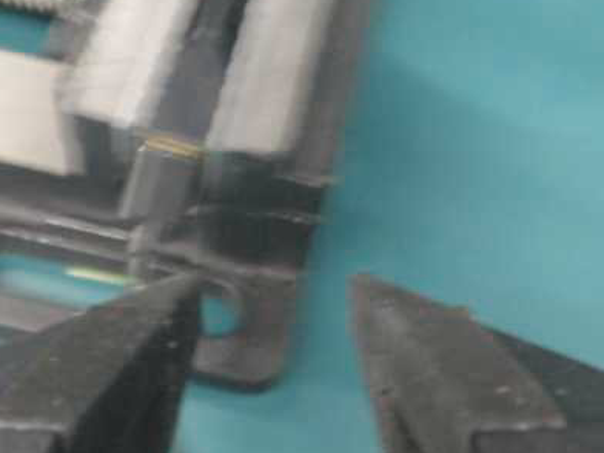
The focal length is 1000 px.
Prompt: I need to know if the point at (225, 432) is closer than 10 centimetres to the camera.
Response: No.

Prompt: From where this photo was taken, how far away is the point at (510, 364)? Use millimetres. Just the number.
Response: 103

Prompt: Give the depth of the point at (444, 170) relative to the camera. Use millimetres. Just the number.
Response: 271

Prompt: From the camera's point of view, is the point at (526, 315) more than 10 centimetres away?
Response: Yes.

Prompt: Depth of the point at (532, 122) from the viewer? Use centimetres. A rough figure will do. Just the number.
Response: 28

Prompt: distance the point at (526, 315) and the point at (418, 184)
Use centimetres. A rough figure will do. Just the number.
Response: 5

